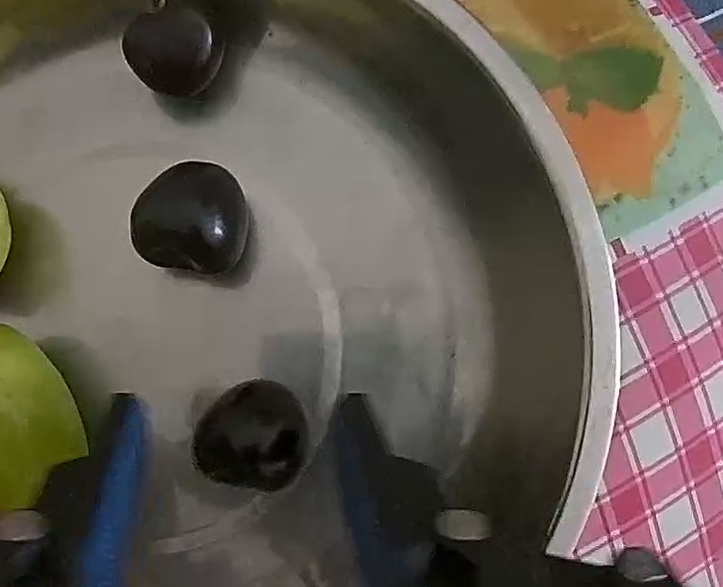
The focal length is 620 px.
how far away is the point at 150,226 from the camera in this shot ~134 mm
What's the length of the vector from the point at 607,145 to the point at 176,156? ~121 mm
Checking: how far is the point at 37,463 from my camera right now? ~118 mm
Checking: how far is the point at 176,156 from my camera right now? ~157 mm
